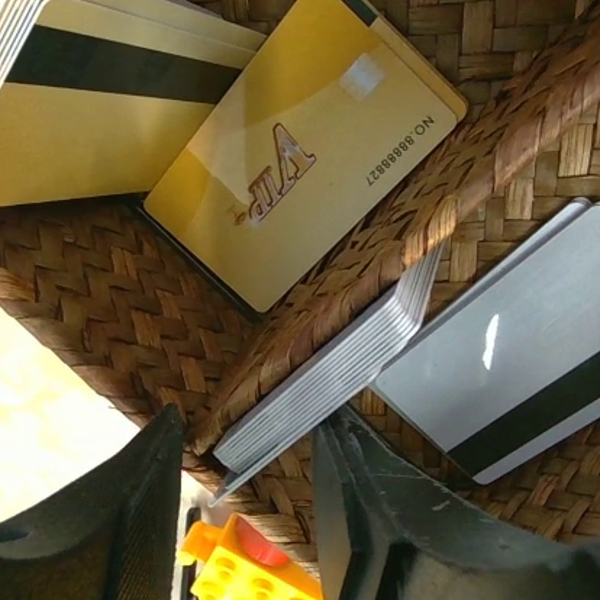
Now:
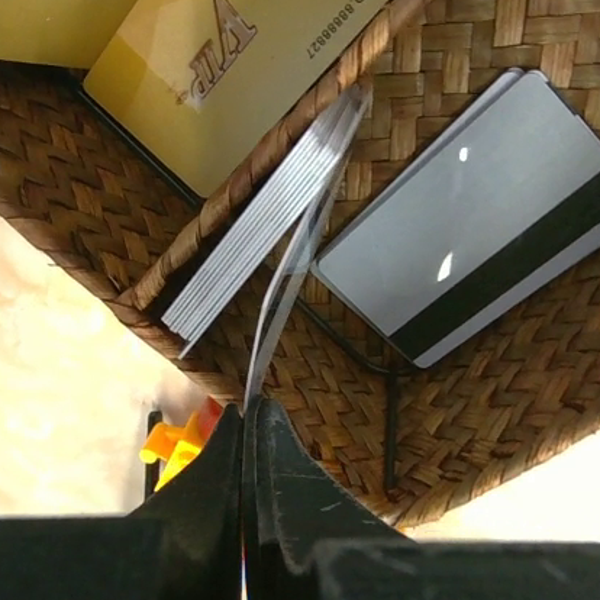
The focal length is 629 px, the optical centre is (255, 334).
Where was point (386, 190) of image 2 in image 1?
[445, 311]
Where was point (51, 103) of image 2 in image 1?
[113, 226]
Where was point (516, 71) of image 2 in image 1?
[583, 202]
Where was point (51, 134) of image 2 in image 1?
[112, 260]
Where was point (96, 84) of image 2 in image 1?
[156, 204]
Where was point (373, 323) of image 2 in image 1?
[430, 438]
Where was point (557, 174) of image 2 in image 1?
out of view
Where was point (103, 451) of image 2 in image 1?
hidden
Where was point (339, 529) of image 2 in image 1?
on the gripper
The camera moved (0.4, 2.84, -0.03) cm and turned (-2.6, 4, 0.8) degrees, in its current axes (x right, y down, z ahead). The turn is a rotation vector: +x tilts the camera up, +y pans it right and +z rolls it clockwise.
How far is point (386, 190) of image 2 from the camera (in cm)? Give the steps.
In image 1: (445, 311)
Lens distortion: small
Corrected for the turn = (445, 311) rotated by (2.6, -4, -0.8) degrees = (398, 281)
Disparity in y = 281 - 190 = 91 px
Pixels from centre = 281 - 334 = -53 px
Depth = (focal length * move down - pixels from centre * move ahead) / disparity = (629 * 2.84 - (-53) * (-0.03)) / 91 = (1786.36 - 1.59) / 91 = 1784.77 / 91 = 19.6 cm
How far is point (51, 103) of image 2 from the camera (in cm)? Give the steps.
In image 1: (113, 226)
Lens distortion: small
Corrected for the turn = (113, 226) rotated by (2.6, -4, -0.8) degrees = (63, 196)
Disparity in y = 196 - 103 = 93 px
Pixels from centre = 196 - 334 = -138 px
Depth = (focal length * move down - pixels from centre * move ahead) / disparity = (629 * 2.84 - (-138) * (-0.03)) / 93 = (1786.36 - 4.14) / 93 = 1782.22 / 93 = 19.2 cm
